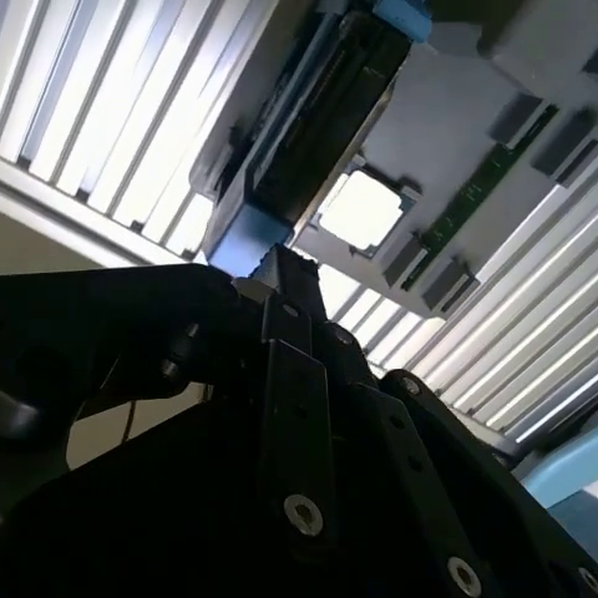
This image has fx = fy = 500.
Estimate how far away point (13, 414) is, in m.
0.066
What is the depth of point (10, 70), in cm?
28.6
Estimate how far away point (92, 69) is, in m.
0.285
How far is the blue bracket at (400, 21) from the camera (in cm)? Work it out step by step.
Actual size ≈ 1.3 cm
Opposite edges: (384, 21), (431, 21)
Apparent size = 431 - 384 = 47 px
Distance = focal length * actual size / apparent size = 500 * 1.3 / 47 = 13.8 cm
